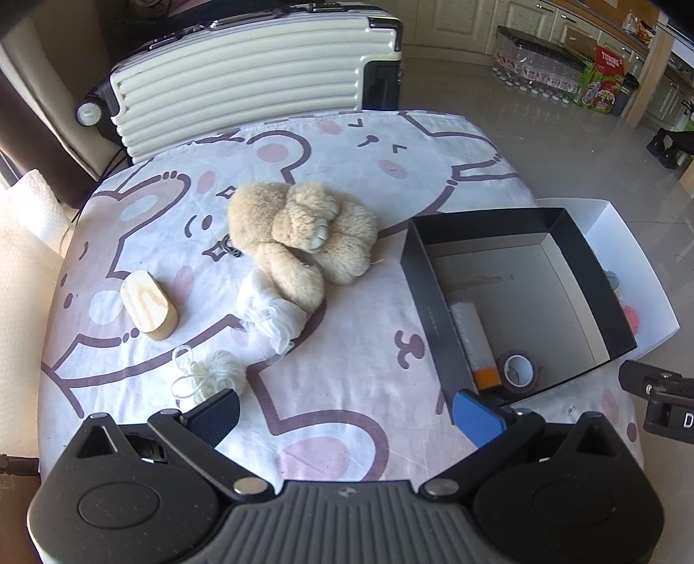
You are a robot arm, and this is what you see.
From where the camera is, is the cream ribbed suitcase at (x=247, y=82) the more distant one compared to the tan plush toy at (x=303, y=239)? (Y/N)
Y
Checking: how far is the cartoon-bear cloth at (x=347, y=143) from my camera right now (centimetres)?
Close to 43.5 centimetres.
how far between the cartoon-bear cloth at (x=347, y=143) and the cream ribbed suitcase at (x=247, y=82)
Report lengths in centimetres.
Looks like 19.1 centimetres.
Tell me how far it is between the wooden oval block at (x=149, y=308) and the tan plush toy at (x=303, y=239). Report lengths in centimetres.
17.8 centimetres
